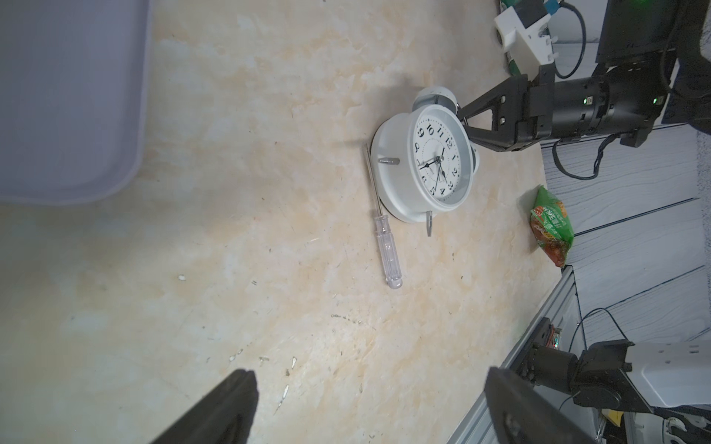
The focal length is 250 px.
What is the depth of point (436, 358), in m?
0.31
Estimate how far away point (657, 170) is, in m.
0.50
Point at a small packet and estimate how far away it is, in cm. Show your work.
Location: (551, 226)
Edge pixels: (537, 190), (565, 263)
Span in the image = sqrt((565 - 537)^2 + (263 - 190)^2) = 78 px
Real span: about 13.9 cm
Distance = focal length * real span / span in the image = 250 * 13.9 / 78 = 44.6 cm
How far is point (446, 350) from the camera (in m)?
0.32
